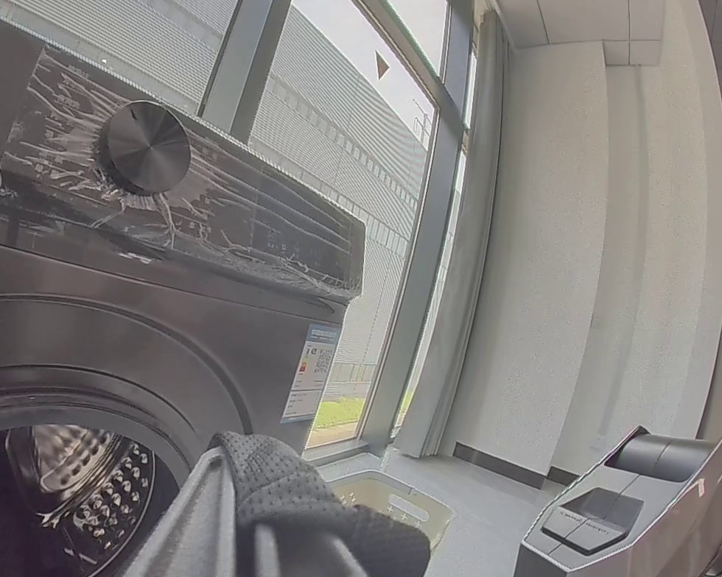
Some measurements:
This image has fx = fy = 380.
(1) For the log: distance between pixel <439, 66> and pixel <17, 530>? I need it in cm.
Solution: Close to 258.5 centimeters.
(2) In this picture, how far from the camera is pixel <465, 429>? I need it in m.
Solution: It's 2.353 meters away.
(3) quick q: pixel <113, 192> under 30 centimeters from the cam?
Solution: Yep
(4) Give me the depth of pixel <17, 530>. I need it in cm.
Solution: The depth is 27.5 centimeters.
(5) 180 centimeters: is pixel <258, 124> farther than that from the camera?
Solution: Nope
